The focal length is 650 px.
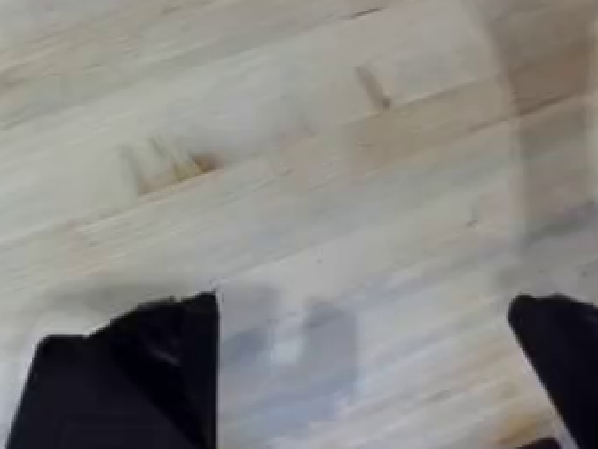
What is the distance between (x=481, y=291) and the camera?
1.942ft

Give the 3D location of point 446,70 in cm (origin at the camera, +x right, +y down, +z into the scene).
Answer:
(13.1, -13.9, 61.7)

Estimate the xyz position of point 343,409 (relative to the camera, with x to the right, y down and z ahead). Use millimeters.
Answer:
(37, 157, 549)

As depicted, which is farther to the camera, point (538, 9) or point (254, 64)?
point (538, 9)

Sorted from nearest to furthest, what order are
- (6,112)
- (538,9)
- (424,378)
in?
(6,112) < (424,378) < (538,9)

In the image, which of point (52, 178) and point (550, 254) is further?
point (550, 254)

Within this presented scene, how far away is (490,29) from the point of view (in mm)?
633

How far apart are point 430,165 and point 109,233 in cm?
28.9

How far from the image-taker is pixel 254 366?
1.764 feet

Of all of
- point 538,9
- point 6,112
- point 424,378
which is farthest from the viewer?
point 538,9

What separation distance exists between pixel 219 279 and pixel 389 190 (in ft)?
0.56

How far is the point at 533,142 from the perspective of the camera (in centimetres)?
62.5

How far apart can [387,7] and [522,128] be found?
0.540 ft

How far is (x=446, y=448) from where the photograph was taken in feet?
1.85

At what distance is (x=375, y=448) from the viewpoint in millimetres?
550

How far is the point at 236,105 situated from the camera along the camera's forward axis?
0.57 m

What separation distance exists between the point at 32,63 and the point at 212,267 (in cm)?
23.1

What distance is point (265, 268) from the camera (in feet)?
1.81

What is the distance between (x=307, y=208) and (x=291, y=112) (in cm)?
8.6

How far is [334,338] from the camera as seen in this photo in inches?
21.90

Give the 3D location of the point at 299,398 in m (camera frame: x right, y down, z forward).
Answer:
(0.000, 0.147, 0.542)

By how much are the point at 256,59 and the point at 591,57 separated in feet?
1.04
